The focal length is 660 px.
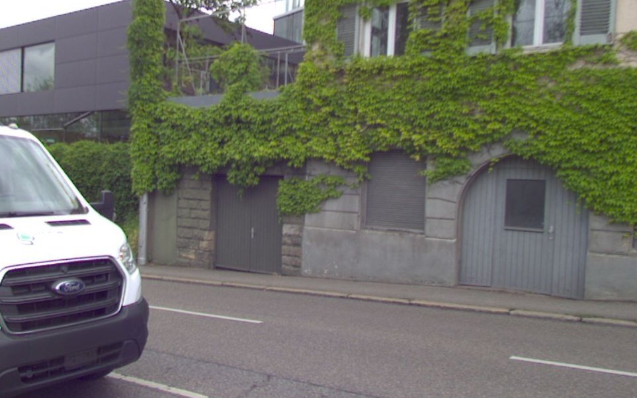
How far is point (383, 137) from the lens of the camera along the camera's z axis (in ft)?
40.3

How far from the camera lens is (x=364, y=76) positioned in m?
12.6

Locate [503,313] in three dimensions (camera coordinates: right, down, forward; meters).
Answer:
(2.50, 1.55, 9.70)

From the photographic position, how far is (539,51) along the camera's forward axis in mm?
11043

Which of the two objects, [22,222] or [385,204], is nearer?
[22,222]

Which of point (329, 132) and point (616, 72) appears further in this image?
point (329, 132)

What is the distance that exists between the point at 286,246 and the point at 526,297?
4.75 m

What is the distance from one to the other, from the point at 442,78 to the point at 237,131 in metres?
4.52

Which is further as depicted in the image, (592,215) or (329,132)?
(329,132)

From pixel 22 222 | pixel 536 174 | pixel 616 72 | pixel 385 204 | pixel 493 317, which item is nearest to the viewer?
pixel 22 222

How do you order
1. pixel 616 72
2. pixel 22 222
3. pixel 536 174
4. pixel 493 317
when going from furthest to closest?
pixel 536 174 > pixel 616 72 > pixel 493 317 > pixel 22 222

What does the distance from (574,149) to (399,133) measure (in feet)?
9.35

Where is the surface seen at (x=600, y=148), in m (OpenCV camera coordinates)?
(4.08, -0.73, 10.51)

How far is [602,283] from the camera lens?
1058cm

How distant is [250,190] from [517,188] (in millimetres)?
5514

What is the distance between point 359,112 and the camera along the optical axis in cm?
1256

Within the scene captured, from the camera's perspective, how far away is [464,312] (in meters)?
9.77

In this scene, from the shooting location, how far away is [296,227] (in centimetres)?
1341

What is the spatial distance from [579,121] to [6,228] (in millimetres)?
8614

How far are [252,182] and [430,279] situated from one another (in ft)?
14.0

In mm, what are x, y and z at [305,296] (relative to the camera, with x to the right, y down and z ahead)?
(-236, 1605, 11253)

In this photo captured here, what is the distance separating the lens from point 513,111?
11.1m

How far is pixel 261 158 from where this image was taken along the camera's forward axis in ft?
44.4
